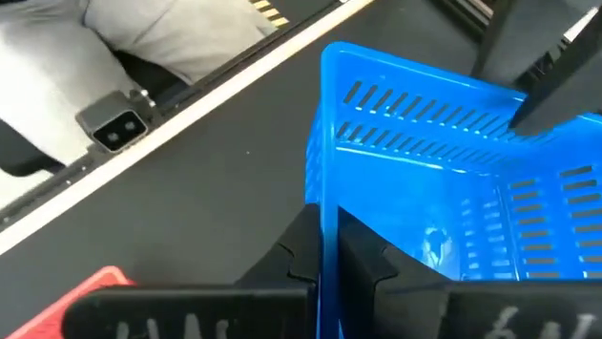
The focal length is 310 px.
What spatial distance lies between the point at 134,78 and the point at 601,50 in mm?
691

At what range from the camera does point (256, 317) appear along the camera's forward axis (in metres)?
0.034

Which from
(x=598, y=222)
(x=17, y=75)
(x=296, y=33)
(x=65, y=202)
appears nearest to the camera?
(x=598, y=222)

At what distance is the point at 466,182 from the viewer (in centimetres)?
20.2

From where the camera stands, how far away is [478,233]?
0.641 ft

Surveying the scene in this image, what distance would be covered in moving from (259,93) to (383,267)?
13.08 inches

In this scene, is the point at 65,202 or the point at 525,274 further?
the point at 65,202

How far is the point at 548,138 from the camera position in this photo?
0.173 metres

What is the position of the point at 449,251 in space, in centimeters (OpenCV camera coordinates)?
(9.0, 4.9, 18.7)

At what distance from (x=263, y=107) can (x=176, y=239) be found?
6.81 inches

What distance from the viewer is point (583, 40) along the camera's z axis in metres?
0.106

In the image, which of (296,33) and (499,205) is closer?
(499,205)

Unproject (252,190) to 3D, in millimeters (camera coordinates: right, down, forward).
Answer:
(-52, 22, 332)

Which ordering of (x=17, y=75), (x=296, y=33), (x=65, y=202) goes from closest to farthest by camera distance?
(x=65, y=202), (x=296, y=33), (x=17, y=75)

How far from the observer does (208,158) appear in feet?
1.109

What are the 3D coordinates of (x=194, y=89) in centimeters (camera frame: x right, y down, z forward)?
(-12.5, -9.4, 36.2)

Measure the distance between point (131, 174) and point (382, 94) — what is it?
0.285 metres

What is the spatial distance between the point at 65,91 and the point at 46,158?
0.131 meters

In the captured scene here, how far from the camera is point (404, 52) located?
1.355 feet

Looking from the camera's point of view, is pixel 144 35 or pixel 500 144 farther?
pixel 144 35

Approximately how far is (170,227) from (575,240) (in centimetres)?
31.9

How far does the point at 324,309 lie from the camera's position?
0.078 m

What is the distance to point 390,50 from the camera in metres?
0.411
